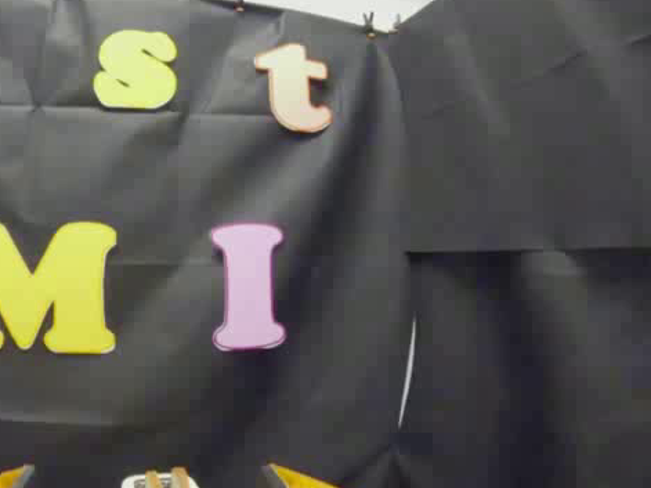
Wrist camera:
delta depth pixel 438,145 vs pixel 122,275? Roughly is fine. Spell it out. eight inches
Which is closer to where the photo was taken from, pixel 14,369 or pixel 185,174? pixel 14,369
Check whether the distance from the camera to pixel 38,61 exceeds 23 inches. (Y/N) Y
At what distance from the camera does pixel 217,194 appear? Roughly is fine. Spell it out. thirty-eight inches
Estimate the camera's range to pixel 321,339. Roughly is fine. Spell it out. thirty-nine inches
